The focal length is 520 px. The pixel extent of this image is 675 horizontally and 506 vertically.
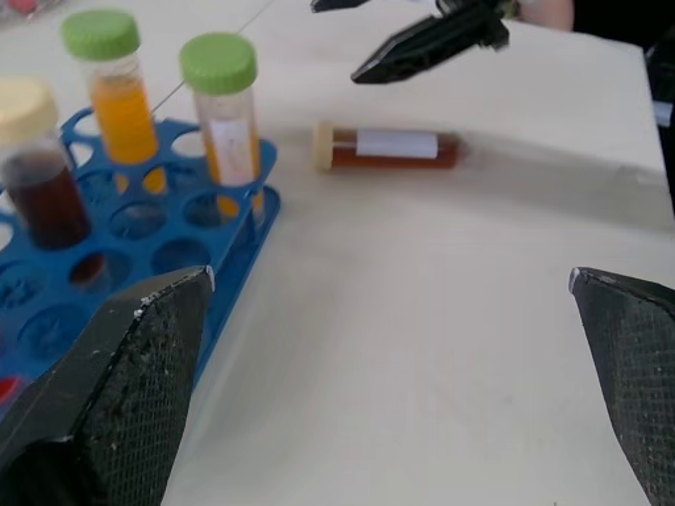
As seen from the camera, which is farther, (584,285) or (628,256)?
(628,256)

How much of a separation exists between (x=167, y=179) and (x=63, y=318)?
4.03 inches

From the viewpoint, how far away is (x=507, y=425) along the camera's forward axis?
0.25 m

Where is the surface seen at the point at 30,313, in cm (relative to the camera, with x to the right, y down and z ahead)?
(-13.0, 2.6, 22.1)

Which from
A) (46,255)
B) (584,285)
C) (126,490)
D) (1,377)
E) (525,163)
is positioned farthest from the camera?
(525,163)

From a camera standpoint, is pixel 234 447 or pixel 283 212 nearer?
pixel 234 447

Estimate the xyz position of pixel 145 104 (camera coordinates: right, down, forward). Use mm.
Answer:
(-105, -81, 282)

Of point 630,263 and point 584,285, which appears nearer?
point 584,285

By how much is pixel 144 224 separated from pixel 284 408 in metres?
0.12

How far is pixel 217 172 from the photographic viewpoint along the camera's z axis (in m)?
0.28

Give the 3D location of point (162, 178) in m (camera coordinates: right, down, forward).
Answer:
(-0.101, -0.043, 0.300)

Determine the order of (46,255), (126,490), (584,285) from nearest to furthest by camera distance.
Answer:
1. (126,490)
2. (584,285)
3. (46,255)

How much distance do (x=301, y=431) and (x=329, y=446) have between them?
0.01 metres

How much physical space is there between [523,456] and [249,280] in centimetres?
16.7

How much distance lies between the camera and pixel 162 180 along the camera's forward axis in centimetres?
30.1

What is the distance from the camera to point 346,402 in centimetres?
24.8

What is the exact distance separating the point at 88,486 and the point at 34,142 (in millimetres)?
188

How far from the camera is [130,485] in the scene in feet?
0.21

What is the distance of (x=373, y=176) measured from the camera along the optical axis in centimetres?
36.9

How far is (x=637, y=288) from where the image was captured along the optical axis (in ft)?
0.26

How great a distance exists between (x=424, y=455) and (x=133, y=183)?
0.666ft

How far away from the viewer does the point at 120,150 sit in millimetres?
286

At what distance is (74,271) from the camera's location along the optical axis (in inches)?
9.53
